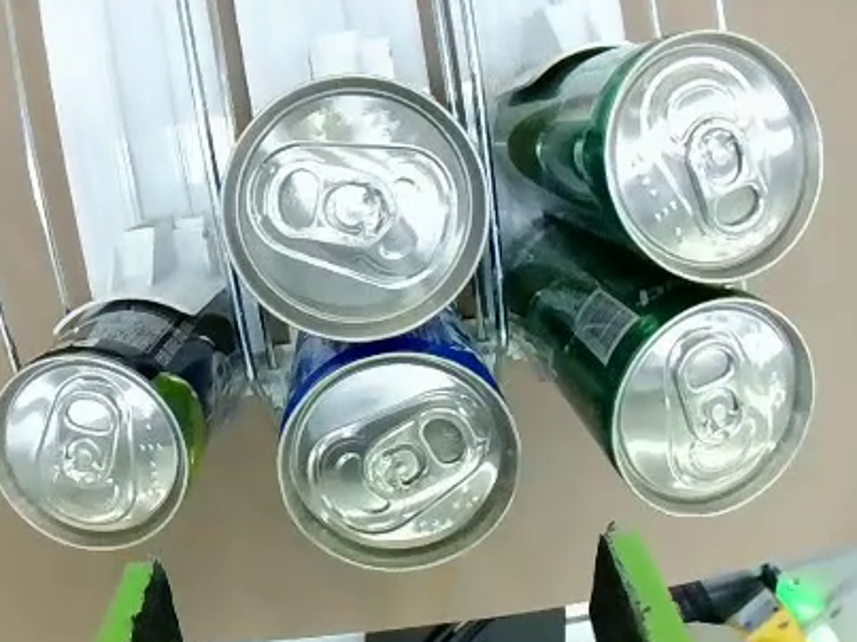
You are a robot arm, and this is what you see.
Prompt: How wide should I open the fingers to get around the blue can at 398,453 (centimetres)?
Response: Just about 5.0 centimetres.

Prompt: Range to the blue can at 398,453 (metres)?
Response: 0.161 metres.

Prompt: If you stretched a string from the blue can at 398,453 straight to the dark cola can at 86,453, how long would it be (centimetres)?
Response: Just about 7.6 centimetres.

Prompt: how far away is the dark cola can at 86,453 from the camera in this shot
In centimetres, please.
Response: I'd estimate 17.9 centimetres.

